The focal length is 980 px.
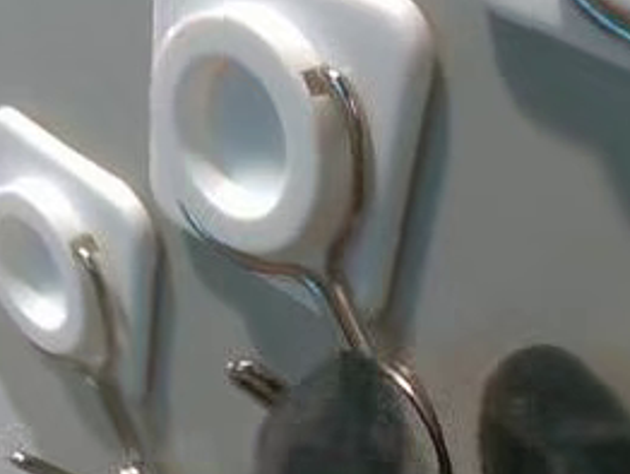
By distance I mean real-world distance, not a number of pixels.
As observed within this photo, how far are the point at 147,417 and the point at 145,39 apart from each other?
71 mm

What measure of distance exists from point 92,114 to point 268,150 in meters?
0.05

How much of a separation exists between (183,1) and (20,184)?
0.188ft

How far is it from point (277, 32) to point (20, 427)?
0.15m

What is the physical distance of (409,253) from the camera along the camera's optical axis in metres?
0.12

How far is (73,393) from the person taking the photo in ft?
0.65

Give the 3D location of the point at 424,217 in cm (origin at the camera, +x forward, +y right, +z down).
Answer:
(12.0, 1.4, -0.2)

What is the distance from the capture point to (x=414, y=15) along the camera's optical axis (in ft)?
0.36

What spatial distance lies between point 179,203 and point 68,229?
0.04 metres

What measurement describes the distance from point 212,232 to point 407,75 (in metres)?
0.04

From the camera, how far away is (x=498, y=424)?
87mm

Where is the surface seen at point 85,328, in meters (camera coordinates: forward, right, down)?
(0.171, -0.040, 0.016)

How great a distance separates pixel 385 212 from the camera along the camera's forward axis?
0.12 m

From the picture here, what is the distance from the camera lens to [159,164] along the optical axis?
139mm

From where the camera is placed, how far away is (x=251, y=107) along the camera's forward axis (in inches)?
4.96

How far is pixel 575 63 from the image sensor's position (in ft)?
0.33

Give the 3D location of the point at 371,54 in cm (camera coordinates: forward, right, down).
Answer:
(11.3, 0.7, -2.0)

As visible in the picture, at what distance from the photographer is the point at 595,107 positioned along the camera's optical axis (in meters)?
0.10
